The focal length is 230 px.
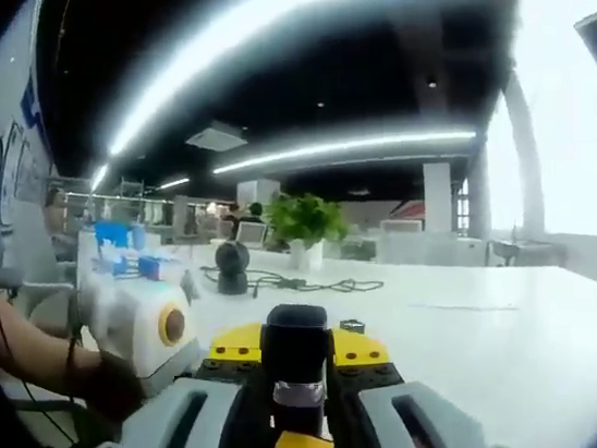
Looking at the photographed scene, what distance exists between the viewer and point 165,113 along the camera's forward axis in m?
2.803

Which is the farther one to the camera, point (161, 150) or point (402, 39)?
point (161, 150)

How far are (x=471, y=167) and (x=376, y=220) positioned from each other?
2604 mm

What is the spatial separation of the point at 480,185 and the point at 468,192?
801mm

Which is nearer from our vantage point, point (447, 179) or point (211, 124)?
point (211, 124)

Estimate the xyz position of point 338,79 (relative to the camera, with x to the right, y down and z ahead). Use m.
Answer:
(0.460, -1.725, 2.324)

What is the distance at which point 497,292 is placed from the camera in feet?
1.530

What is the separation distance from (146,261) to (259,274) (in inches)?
16.07

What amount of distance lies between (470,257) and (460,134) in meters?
2.260

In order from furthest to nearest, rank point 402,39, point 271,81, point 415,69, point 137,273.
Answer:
1. point 271,81
2. point 415,69
3. point 402,39
4. point 137,273

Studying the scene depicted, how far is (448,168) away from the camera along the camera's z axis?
4003mm

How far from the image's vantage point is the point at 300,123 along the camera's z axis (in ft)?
11.268

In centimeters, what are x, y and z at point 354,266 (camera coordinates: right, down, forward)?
(25.1, 19.2, 100.3)

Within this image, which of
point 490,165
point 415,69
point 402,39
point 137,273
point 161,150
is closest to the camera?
point 137,273

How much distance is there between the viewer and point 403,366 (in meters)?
0.245

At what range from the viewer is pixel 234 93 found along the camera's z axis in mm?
2587

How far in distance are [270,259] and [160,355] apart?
3.414ft

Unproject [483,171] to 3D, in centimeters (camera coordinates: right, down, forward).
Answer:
(343.9, -95.6, 320.1)

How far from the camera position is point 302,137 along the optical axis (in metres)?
3.915

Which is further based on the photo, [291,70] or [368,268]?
[291,70]

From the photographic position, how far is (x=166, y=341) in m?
0.114

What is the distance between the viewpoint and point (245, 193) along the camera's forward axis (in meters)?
5.246

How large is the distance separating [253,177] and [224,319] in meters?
5.084
